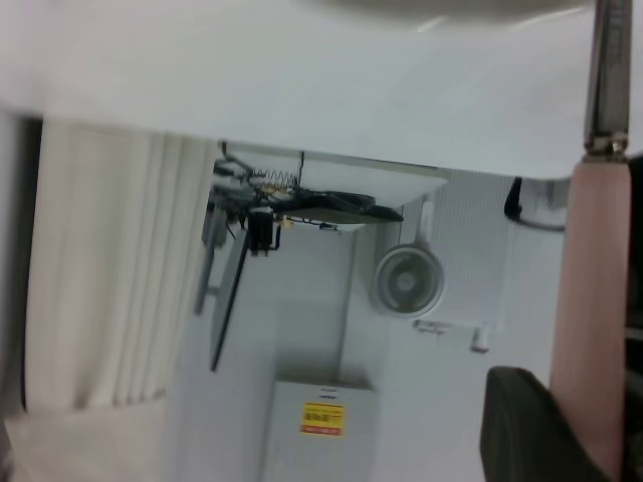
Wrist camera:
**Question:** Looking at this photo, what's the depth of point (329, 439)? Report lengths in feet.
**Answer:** 7.5

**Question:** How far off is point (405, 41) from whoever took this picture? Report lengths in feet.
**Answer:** 1.1

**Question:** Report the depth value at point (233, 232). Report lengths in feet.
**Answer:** 5.4

